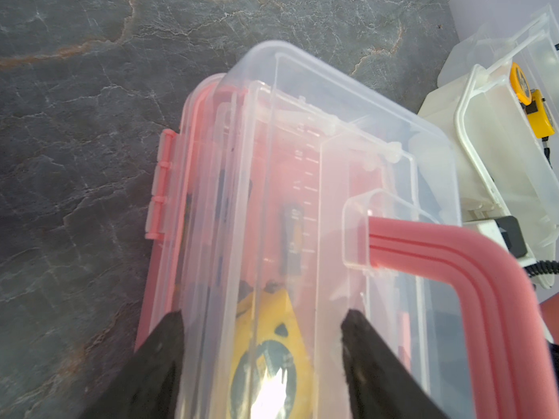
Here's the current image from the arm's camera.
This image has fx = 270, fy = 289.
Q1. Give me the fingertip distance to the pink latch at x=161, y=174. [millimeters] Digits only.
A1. 108

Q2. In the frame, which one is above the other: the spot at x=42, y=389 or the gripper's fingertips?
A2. the gripper's fingertips

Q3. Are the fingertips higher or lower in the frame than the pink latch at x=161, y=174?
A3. lower

